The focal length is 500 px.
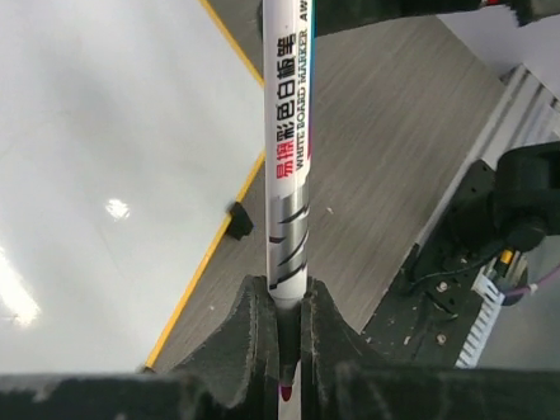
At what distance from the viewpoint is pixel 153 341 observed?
1.201 feet

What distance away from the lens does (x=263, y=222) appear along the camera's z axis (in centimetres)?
47.3

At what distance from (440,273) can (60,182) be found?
38.0 cm

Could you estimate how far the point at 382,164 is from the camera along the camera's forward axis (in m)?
0.555

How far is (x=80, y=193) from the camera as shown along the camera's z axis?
1.041 feet

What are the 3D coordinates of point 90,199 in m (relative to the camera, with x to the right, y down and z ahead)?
(-0.121, -0.006, 0.323)

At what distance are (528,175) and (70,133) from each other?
0.379 metres

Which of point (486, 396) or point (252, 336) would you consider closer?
point (486, 396)

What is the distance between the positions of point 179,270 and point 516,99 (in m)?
0.547

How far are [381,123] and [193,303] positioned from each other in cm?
30.2

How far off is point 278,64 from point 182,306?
316mm

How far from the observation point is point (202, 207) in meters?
0.403

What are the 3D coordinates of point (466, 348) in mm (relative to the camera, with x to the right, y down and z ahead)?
(198, 147, 515)

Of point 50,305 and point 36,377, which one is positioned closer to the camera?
point 36,377

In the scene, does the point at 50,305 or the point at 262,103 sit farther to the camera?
the point at 262,103

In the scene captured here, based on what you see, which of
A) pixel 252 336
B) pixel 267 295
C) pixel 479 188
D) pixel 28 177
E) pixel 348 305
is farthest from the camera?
pixel 479 188

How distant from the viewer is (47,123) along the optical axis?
0.990 feet

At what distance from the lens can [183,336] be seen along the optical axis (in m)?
0.410

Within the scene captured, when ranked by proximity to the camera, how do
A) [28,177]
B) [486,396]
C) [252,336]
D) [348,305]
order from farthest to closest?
1. [348,305]
2. [28,177]
3. [252,336]
4. [486,396]

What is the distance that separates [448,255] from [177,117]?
12.90 inches

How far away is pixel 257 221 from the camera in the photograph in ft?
1.545

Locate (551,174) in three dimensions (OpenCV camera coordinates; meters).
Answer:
(0.244, -0.032, 0.438)

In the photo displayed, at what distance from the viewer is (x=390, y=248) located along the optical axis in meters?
0.521
